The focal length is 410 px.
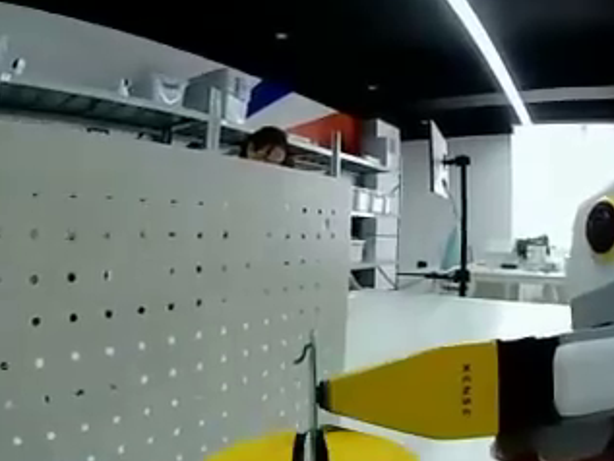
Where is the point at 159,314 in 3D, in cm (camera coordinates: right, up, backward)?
(-10.5, -6.0, -27.6)

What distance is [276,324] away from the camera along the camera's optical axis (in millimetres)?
377

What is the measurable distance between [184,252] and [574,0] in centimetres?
362.0

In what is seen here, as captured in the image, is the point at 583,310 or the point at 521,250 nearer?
the point at 583,310

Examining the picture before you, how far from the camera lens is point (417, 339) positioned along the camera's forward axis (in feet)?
3.761

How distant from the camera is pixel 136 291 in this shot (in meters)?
0.261

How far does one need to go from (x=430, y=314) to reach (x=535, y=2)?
2789 mm

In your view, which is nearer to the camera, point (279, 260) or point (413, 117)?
point (279, 260)

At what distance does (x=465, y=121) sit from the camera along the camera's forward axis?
16.304 feet

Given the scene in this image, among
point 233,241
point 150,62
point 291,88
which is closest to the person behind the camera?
point 233,241

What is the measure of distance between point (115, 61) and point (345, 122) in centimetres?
298.7

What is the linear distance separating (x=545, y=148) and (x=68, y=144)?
5.477 meters

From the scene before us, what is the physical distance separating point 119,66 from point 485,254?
3.529m

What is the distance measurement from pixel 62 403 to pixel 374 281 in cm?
436.7

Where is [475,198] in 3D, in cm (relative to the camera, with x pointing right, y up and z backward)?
(220.5, 42.4, -504.6)

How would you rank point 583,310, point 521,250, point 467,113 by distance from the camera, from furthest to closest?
point 467,113 > point 521,250 > point 583,310

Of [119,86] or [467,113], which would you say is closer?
[119,86]

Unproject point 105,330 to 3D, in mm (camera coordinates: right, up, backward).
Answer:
(-132, -65, -241)

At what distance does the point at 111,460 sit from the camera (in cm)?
23.5

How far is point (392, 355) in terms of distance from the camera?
3.276 feet

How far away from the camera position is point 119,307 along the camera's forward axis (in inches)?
9.82

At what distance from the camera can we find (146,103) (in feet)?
7.952

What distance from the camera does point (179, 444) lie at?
0.934 feet
